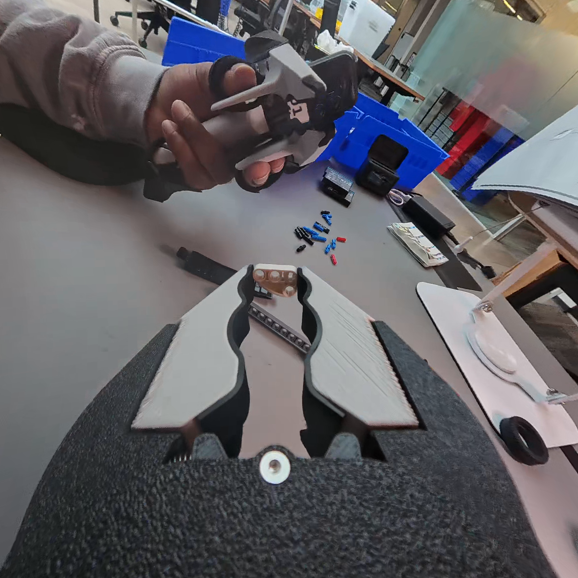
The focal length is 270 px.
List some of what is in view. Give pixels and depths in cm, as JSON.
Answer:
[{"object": "long grey holed beam", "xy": [280, 328], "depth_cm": 23.3}, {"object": "grey table", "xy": [63, 287], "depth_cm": 18.1}, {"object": "black tyre", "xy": [524, 440], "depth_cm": 28.7}]

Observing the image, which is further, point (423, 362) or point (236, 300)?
point (236, 300)

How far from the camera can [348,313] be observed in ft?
0.328

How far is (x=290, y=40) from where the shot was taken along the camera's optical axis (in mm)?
4538

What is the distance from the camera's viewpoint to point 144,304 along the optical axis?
0.199m

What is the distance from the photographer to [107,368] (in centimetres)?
16.2

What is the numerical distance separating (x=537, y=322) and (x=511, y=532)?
3.231 metres

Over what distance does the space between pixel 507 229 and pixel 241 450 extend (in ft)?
14.272

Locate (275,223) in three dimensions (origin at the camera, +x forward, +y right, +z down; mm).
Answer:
(349, -20, -84)

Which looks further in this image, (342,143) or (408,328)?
(342,143)

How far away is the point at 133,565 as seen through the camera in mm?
38

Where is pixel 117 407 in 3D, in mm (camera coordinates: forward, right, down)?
(64, -43, 30)

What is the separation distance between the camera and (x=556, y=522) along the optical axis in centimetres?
24.4

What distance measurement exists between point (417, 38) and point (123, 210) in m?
6.984

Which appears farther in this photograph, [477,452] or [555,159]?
[555,159]

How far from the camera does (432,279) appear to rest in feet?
1.472

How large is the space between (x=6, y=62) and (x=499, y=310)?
0.694m

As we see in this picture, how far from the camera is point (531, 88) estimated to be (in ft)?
11.654
